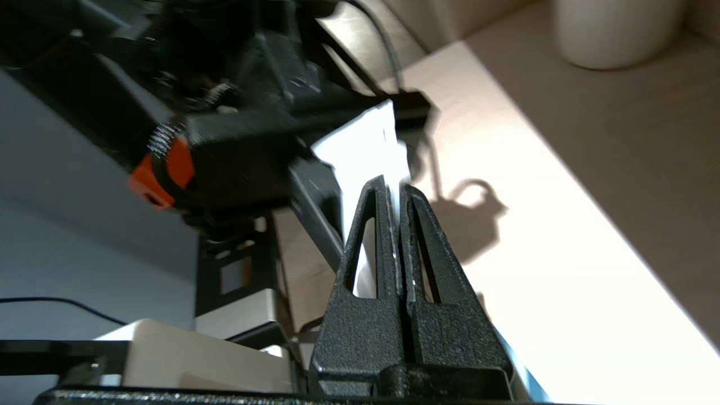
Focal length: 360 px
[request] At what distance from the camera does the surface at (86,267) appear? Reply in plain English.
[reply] Roughly 103.3 cm from the viewpoint.
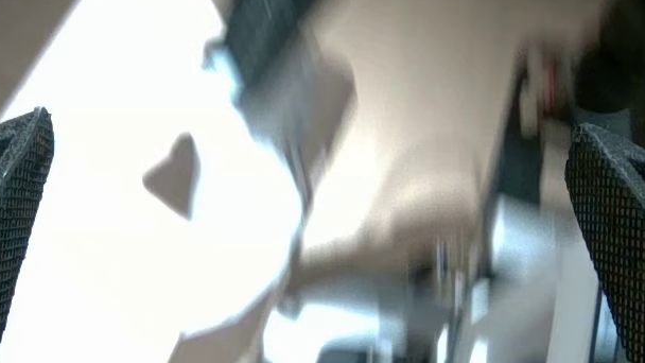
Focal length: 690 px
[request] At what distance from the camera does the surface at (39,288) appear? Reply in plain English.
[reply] Roughly 38.6 cm from the viewpoint.
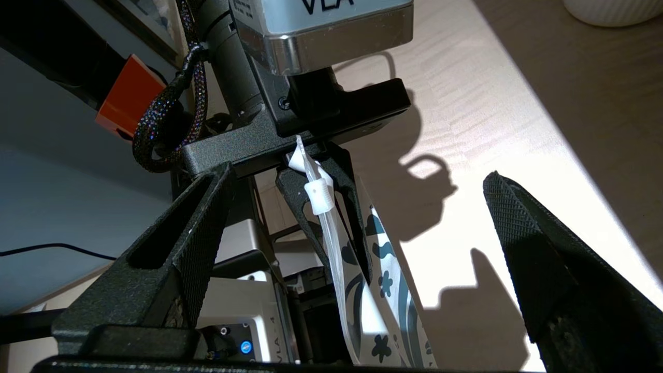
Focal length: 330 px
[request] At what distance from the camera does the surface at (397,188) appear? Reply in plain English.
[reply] Roughly 31.8 cm from the viewpoint.
